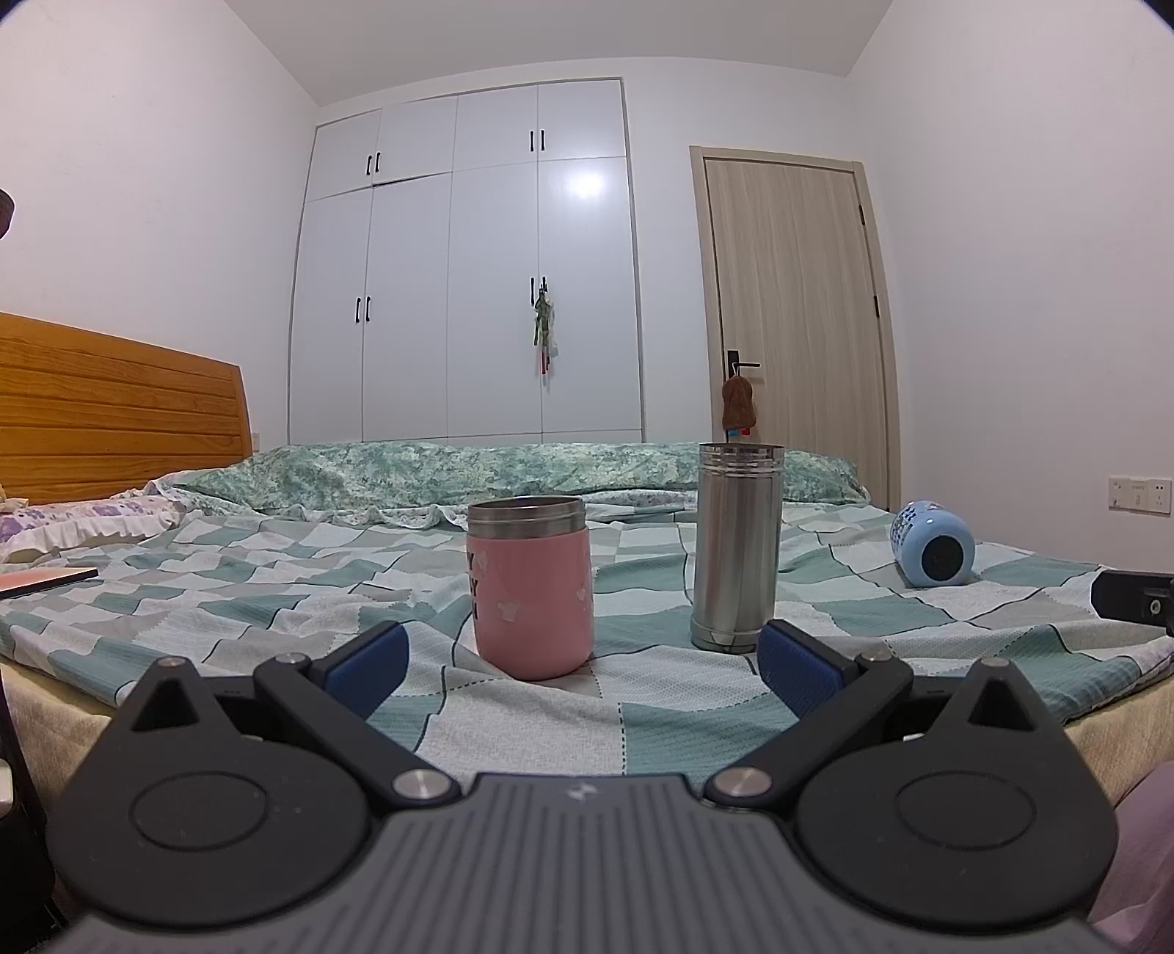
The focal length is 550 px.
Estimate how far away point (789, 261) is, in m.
2.301
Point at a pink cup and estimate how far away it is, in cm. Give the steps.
Position in the image: (527, 544)
Opposite edges: (472, 594), (591, 583)
Apparent span = √((591 - 472)² + (594 - 583)²) = 120 px
True span ≈ 7.7 cm
Depth = focal length · true span / apparent span = 550 · 7.7 / 120 = 35.3 cm
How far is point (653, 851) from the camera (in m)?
0.050
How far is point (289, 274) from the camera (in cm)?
238.3
